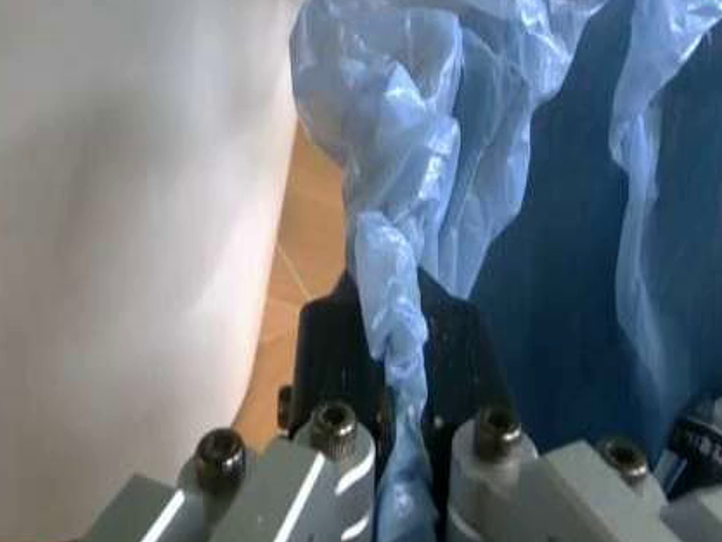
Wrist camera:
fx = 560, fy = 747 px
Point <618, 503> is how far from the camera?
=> 7.5 centimetres
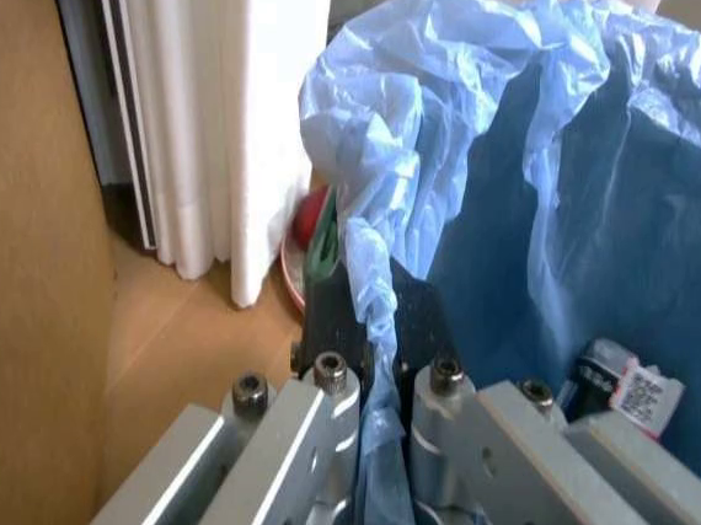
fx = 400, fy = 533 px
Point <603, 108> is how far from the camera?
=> 16.6 centimetres
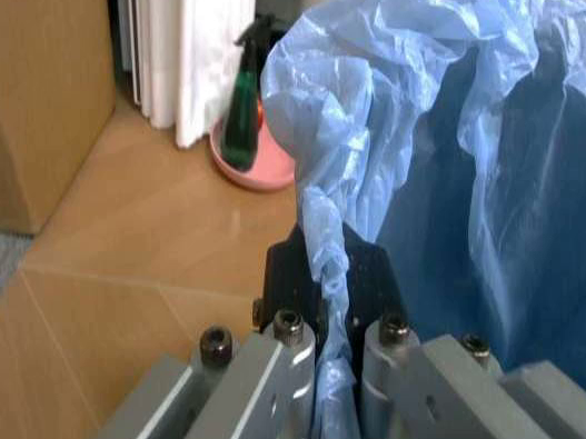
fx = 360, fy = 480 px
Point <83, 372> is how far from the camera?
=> 44.6 centimetres
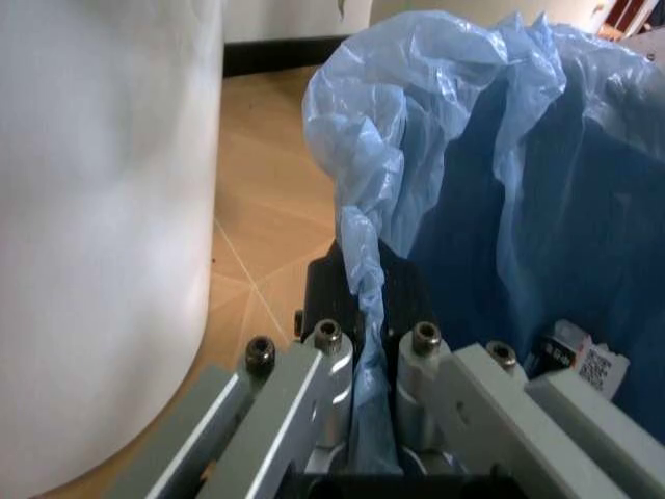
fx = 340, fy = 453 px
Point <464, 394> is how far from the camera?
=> 7.6 centimetres
